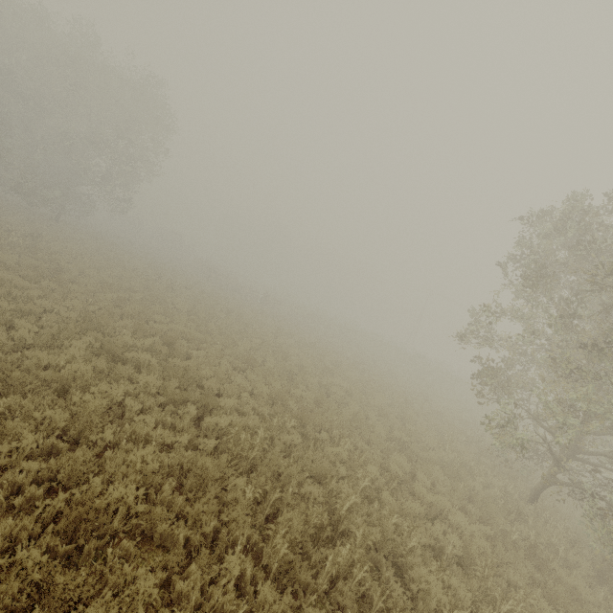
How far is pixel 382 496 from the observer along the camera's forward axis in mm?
7688

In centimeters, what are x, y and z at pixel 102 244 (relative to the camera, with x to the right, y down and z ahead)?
(-1848, -561, 2783)

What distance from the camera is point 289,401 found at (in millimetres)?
11211

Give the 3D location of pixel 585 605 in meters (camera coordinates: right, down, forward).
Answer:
(6.41, 6.87, 7.04)

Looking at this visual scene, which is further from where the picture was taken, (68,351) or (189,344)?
(189,344)

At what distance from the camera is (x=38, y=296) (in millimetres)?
11445

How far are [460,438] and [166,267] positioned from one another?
95.8 ft

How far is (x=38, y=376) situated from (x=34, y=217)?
28952 millimetres

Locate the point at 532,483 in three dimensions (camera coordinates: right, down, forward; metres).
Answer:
(10.10, 7.91, 13.72)

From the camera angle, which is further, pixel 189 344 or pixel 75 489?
pixel 189 344

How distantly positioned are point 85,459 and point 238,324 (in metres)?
14.5

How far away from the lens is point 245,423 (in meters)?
7.95

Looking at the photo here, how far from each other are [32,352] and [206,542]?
20.3 ft

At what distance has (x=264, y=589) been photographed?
429cm

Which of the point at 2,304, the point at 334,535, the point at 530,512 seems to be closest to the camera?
the point at 334,535

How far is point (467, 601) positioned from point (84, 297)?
15995 millimetres

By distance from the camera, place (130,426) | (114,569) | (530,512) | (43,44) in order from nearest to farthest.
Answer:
(114,569) → (130,426) → (530,512) → (43,44)

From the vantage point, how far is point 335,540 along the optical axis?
6062mm

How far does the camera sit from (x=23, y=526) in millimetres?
3973

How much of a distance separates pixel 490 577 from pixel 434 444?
701 cm

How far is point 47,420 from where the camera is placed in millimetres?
5629

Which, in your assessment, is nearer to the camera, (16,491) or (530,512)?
(16,491)

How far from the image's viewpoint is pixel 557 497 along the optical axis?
13406 millimetres
